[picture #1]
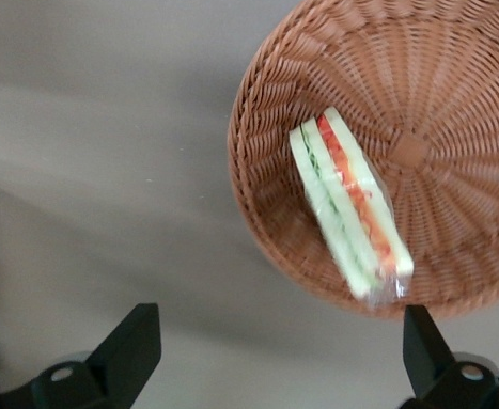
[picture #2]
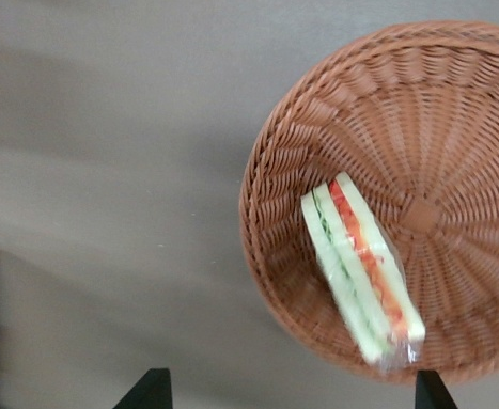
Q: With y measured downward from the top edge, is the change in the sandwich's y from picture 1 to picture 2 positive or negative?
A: positive
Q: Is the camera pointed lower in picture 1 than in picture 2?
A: yes
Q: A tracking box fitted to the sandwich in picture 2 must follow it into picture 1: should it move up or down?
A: up
